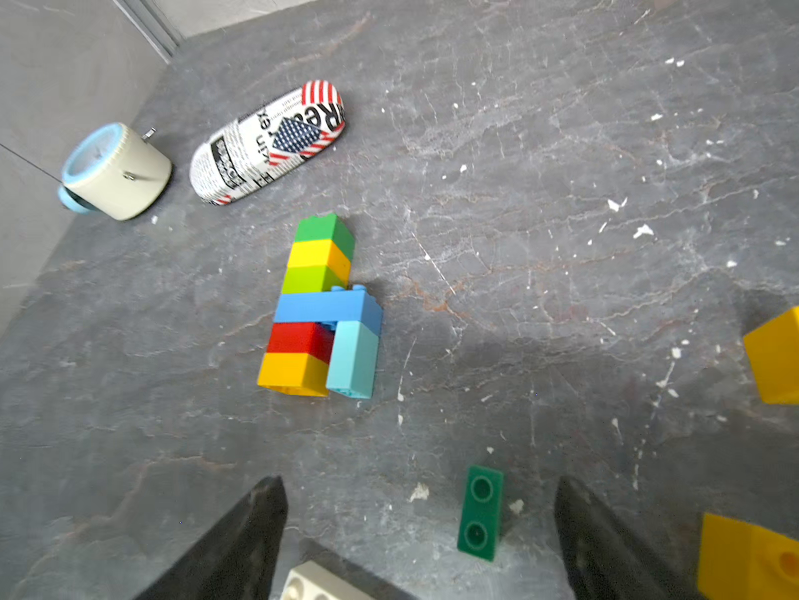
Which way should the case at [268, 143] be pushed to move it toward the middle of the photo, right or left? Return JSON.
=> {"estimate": "right"}
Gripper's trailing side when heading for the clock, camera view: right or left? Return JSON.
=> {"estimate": "right"}
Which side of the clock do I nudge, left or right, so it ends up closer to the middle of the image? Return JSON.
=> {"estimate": "left"}
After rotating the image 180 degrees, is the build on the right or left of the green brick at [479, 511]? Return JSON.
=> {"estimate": "right"}
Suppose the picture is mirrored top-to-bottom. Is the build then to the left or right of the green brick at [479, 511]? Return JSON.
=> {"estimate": "left"}
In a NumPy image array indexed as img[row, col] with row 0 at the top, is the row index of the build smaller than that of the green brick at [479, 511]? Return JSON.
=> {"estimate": "yes"}
